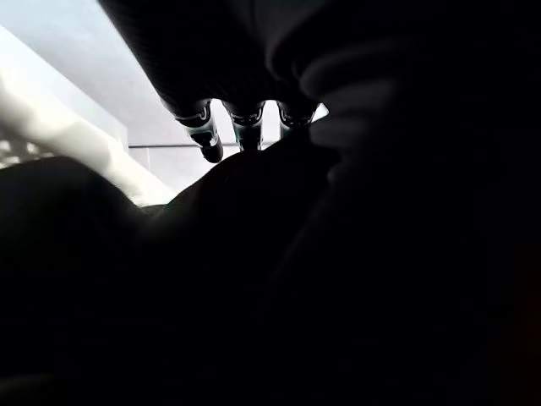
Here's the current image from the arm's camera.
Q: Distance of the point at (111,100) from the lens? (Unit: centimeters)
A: That's 45.5 centimeters.
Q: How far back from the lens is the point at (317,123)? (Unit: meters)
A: Approximately 0.066 meters.
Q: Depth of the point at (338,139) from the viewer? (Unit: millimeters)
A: Somewhere near 62 millimeters.
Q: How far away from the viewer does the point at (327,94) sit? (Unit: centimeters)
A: Approximately 6.5 centimeters.
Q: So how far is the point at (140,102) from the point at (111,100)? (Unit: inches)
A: Roughly 1.8 inches.
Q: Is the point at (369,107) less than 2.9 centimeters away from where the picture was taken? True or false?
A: False.
